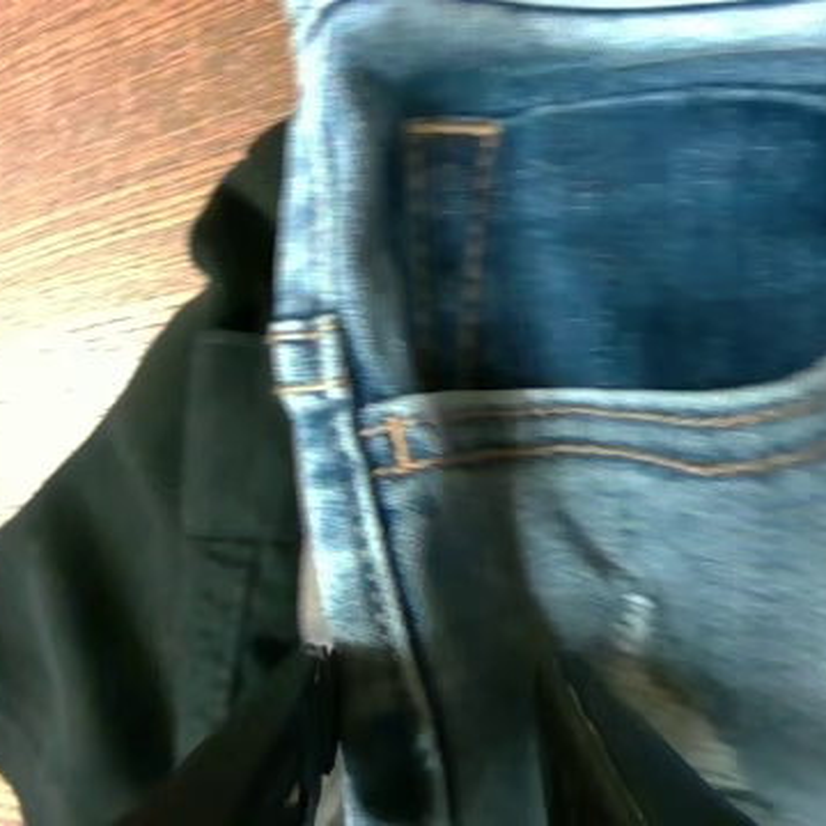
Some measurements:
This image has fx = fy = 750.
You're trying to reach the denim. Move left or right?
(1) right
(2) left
1
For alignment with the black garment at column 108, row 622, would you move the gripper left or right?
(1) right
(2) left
2
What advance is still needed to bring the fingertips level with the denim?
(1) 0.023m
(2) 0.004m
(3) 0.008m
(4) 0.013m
1
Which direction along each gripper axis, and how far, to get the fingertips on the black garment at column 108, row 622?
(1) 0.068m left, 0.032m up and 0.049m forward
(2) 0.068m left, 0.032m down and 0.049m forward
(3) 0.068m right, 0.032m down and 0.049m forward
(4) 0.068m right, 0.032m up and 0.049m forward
2
